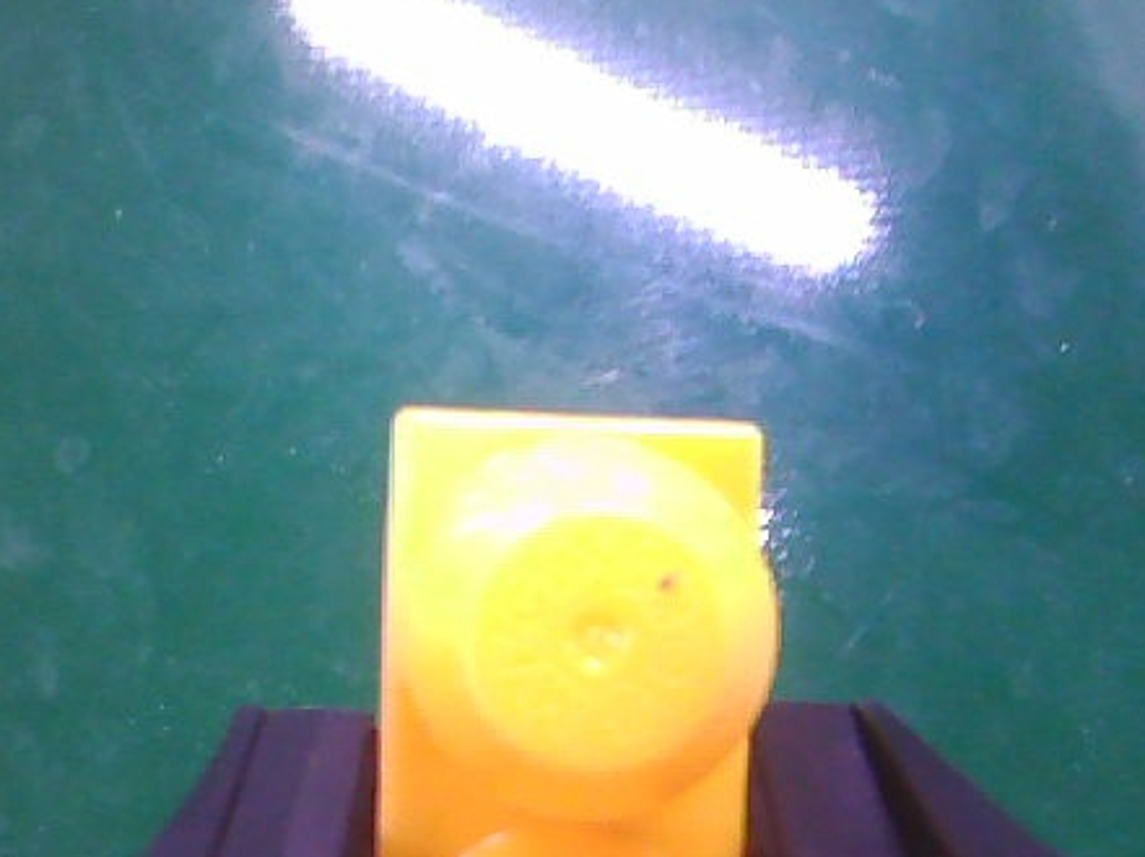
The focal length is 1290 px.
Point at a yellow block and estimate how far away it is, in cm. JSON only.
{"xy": [577, 585], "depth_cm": 9.2}
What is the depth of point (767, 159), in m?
0.345
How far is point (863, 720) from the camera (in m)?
0.108
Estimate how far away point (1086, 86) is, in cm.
36.6
